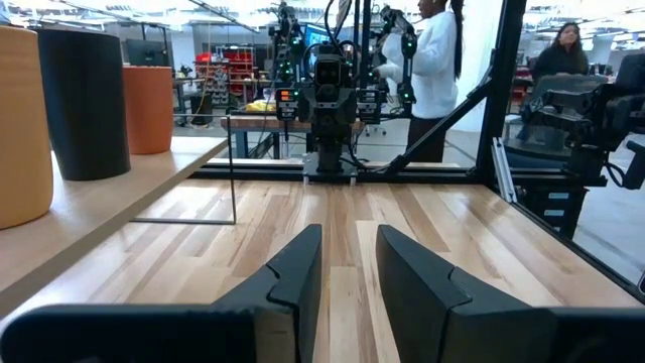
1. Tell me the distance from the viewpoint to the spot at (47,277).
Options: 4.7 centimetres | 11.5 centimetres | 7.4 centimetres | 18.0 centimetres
18.0 centimetres
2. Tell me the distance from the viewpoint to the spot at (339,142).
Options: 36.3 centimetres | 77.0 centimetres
77.0 centimetres
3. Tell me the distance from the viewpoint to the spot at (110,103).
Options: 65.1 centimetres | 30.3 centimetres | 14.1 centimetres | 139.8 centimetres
30.3 centimetres
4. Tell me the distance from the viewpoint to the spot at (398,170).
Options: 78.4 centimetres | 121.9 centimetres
78.4 centimetres
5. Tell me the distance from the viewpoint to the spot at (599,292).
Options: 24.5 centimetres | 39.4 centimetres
39.4 centimetres
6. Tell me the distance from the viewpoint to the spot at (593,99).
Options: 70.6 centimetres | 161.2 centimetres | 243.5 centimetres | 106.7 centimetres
70.6 centimetres
